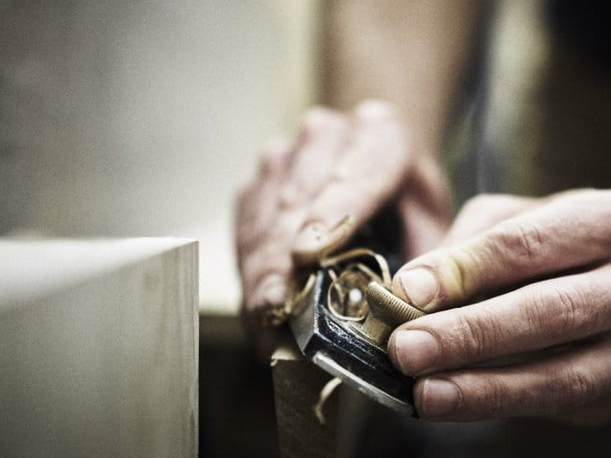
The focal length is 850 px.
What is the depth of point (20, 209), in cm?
26.6
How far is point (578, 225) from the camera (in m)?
0.311
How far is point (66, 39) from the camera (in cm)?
27.9
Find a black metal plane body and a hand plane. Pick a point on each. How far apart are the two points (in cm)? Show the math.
Black metal plane body: pixel (348, 351), depth ≈ 26.6 cm
Hand plane: pixel (353, 325), depth ≈ 27.5 cm
Offset across the image ≈ 0.8 cm
Depth offset = 27.5 - 26.6 = 0.9 cm
Total distance = √(offset across the image² + depth offset²) = √(0.8² + 0.9²) = 1.2 cm
